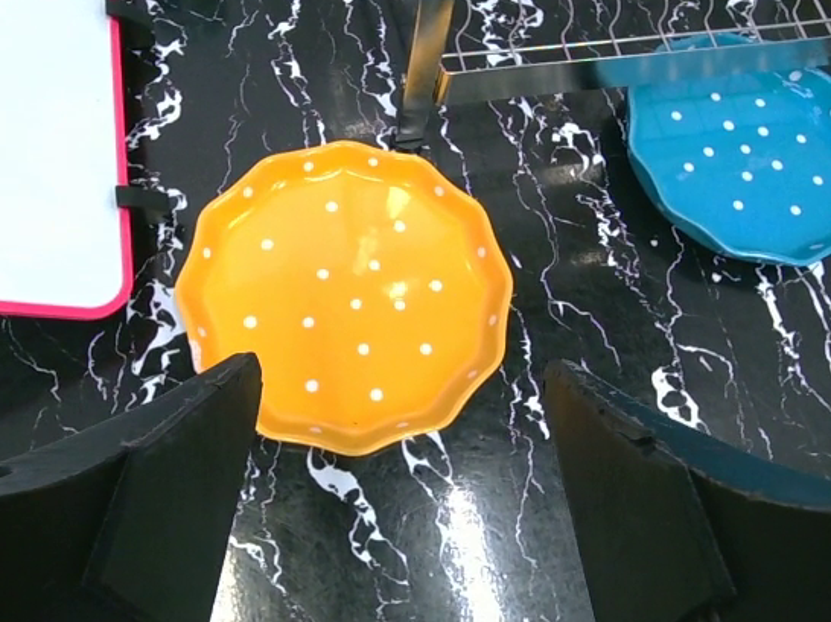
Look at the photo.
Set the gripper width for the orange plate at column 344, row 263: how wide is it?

Approximately 18.9 cm.

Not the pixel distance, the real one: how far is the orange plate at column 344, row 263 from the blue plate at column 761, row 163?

Approximately 31.8 cm.

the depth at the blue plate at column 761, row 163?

Approximately 43.6 cm.

